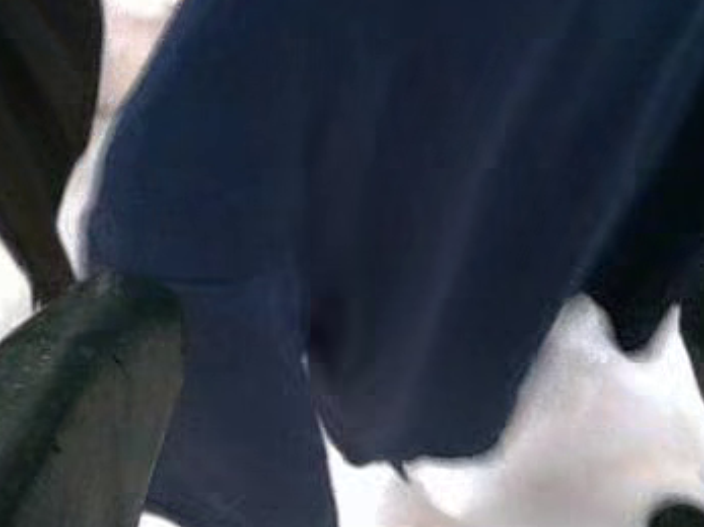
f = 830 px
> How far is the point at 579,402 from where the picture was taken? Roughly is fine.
Around 0.83 meters.
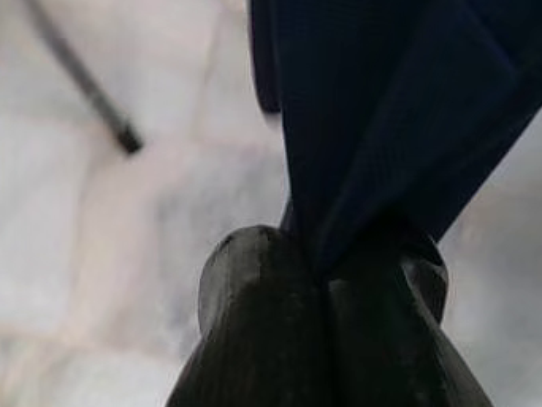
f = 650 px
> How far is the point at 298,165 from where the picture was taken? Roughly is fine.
Around 0.09 meters.
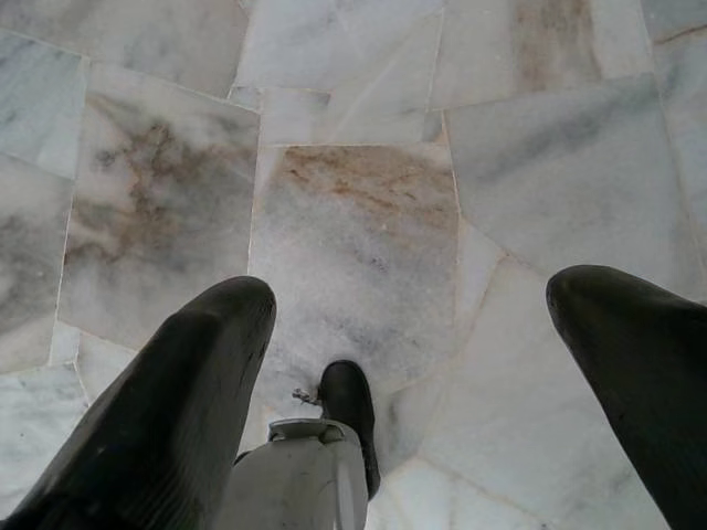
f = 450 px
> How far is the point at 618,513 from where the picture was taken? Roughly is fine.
Around 0.61 meters.
